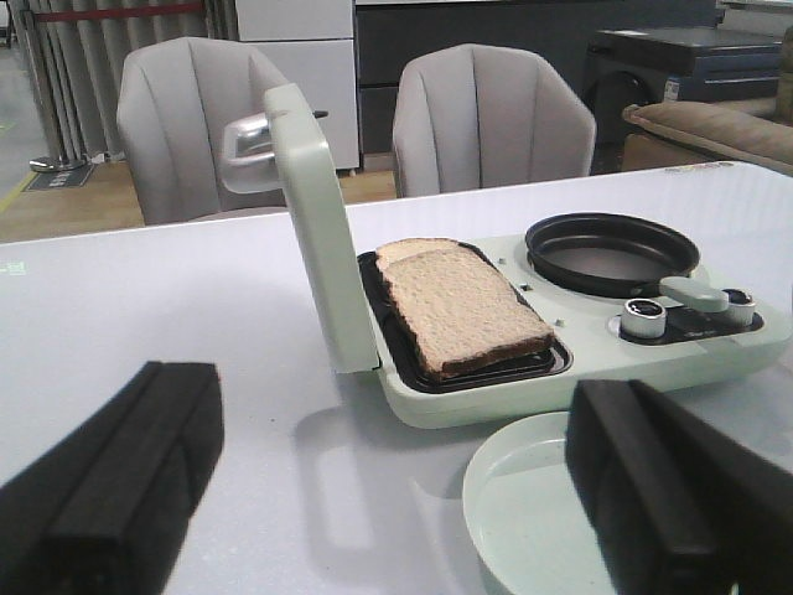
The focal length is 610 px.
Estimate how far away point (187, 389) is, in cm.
9.8
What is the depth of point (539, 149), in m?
1.439
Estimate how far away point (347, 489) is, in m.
0.432
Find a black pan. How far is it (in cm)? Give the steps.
Position in the image: (607, 254)
Edge pixels: (528, 255), (699, 255)
Span in pixels = 699 − 528 = 171 px
Physical span ≈ 16.5 cm
Distance = focal length × physical span ÷ span in pixels = 610 × 16.5 ÷ 171 = 58.9 cm
